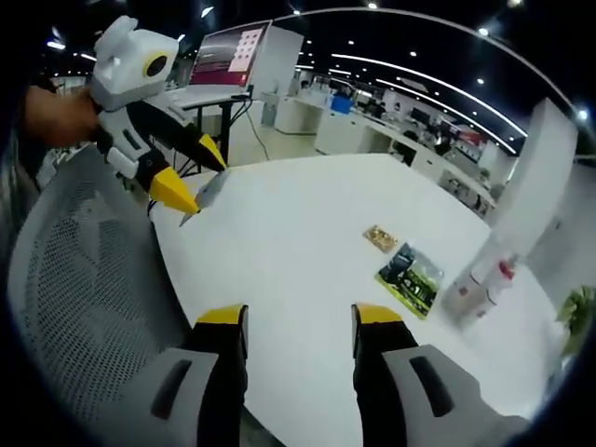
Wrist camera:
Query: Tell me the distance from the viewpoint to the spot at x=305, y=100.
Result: Close to 3126 millimetres.
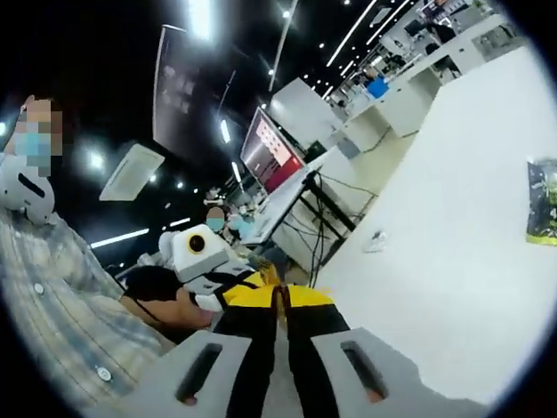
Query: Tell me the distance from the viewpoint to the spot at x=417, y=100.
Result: Close to 1674 millimetres.
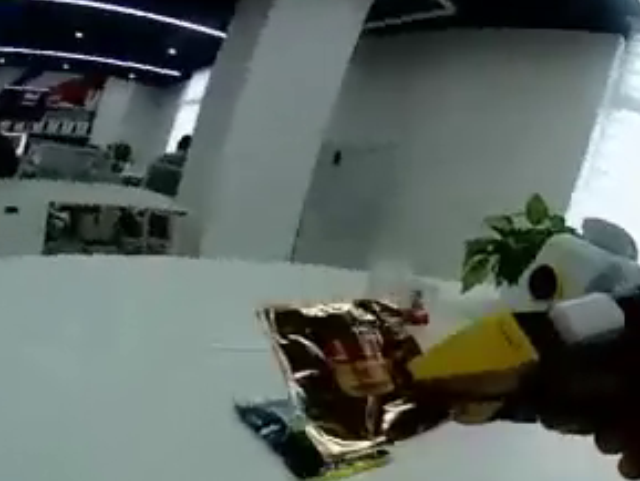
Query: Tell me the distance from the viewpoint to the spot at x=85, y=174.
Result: Close to 3922 millimetres.
